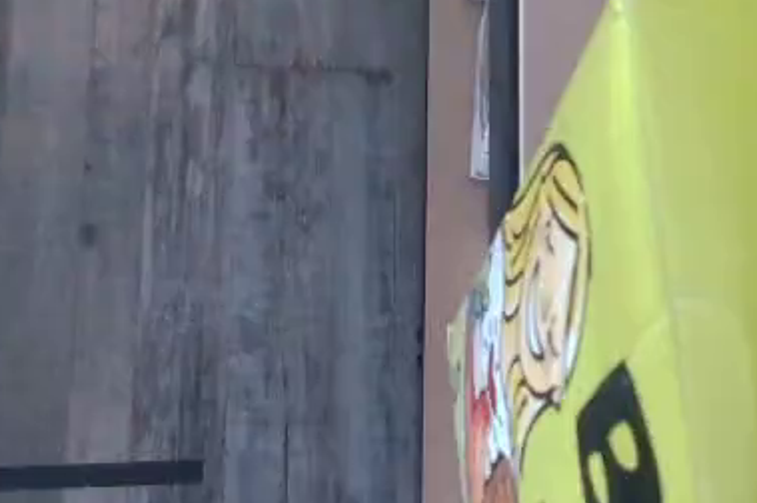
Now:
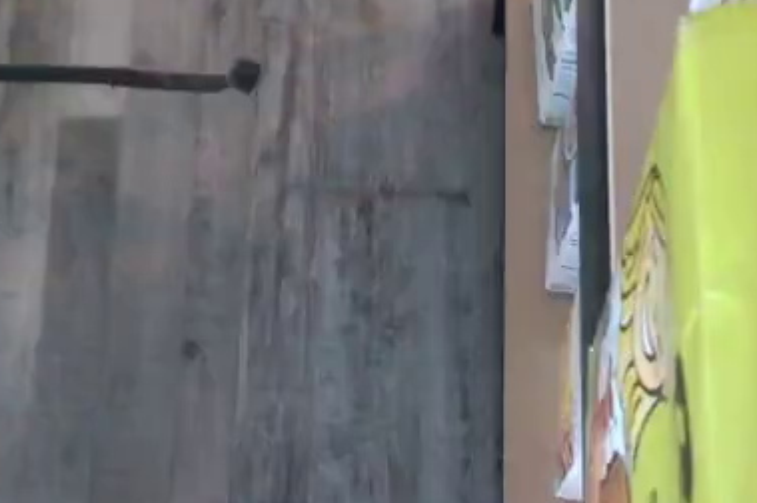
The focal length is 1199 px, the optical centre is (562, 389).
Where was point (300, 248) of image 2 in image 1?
[208, 126]
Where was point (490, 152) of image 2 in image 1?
[413, 28]
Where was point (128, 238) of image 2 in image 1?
[20, 111]
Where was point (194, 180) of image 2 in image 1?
[92, 49]
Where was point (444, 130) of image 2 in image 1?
[364, 2]
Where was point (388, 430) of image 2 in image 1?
[304, 322]
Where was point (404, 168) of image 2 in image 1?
[321, 42]
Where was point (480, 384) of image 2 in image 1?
[401, 276]
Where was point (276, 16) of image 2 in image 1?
out of view
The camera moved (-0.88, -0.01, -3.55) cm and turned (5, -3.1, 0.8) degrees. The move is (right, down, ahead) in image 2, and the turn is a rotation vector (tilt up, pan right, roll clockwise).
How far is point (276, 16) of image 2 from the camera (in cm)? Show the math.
Same point in image 1: out of view, so can't triangulate
Estimated depth ≈ 116.9 cm
